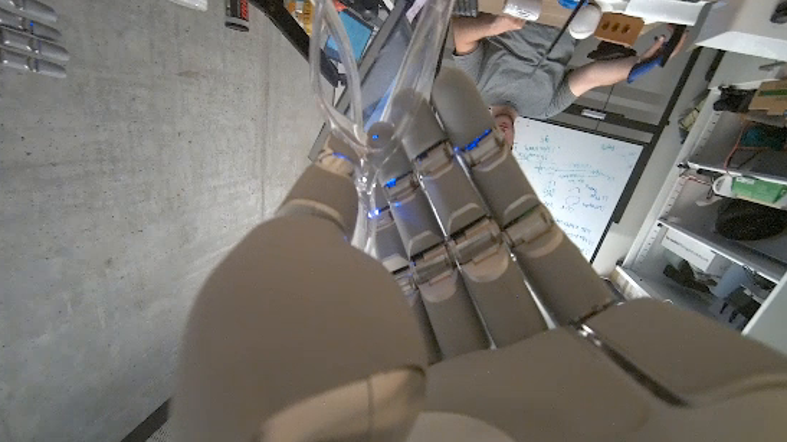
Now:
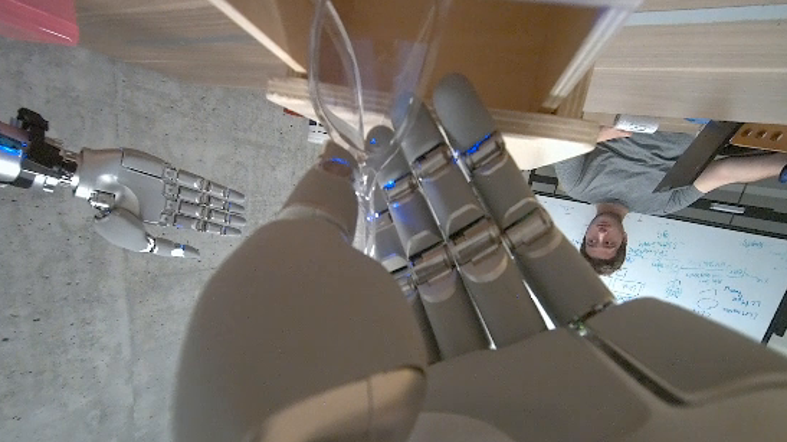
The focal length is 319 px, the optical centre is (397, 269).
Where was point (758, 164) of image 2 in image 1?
[615, 67]
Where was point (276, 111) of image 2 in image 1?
out of view
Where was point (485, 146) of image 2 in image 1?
moved
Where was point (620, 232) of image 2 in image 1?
[513, 134]
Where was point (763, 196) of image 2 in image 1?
[619, 105]
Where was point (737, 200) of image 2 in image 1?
[602, 108]
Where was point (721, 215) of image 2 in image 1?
[589, 121]
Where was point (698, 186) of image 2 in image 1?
[572, 89]
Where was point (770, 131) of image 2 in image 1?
[622, 25]
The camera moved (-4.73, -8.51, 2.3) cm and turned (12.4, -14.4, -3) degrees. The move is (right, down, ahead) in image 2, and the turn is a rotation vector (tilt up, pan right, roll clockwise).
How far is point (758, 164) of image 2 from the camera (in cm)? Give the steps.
In image 1: (615, 67)
Lens distortion: small, but non-square pixels can throw off triangulation
Estimated depth ≈ 106.8 cm
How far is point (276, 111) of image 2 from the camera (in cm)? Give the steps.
In image 1: out of view, so can't triangulate
Estimated depth ≈ 115.4 cm
